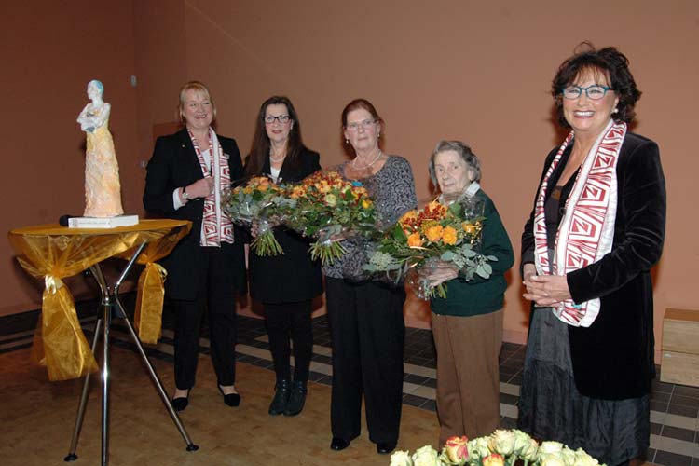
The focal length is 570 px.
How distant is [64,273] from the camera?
236 centimetres

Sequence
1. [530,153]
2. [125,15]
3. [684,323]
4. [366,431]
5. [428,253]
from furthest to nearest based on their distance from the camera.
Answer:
[125,15], [530,153], [684,323], [366,431], [428,253]

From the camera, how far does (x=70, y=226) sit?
253 cm

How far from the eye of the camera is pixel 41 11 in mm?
6215

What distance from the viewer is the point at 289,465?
107 inches

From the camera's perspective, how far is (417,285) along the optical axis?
223cm

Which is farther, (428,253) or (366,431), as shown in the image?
(366,431)

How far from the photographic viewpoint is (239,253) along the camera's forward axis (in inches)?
134

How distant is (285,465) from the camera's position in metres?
2.72

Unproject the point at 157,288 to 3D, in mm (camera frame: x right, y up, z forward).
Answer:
(-927, -267, 2754)

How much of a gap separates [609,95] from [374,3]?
3.73 meters

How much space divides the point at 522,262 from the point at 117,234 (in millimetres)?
1589

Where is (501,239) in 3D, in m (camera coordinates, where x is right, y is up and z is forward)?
(0.62, -0.02, 2.32)

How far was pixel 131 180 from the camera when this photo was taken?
7.23 metres

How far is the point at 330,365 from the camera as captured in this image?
13.7 feet

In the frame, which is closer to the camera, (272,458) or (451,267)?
(451,267)

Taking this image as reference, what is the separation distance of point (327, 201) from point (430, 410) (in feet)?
5.34

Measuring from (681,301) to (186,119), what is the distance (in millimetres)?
3517

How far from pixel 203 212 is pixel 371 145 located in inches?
44.6

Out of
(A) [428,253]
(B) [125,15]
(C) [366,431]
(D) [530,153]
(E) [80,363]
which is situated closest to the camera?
(A) [428,253]

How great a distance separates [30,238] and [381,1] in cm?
381

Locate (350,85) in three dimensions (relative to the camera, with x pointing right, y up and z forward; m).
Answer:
(0.01, 1.38, 5.34)

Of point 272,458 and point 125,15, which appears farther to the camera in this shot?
point 125,15
